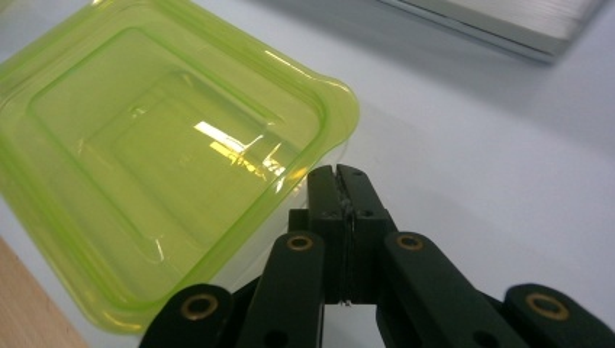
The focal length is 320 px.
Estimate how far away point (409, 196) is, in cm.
15.1
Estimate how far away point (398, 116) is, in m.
0.169
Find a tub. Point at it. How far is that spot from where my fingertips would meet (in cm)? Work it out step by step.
Where the fingertips would meet: pixel (331, 192), depth ≈ 11.2 cm
Tub: pixel (145, 180), depth ≈ 17.1 cm
Ahead = object depth - fingertip depth = 17.1 - 11.2 = 5.9 cm
Right of the fingertips ≈ -9.6 cm
Down from the fingertips ≈ -0.3 cm
Straight-line distance = sqrt(ahead^2 + right^2 + down^2) = sqrt(5.9^2 + (-9.6)^2 + (-0.3)^2) = 11.3 cm
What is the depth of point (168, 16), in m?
0.224
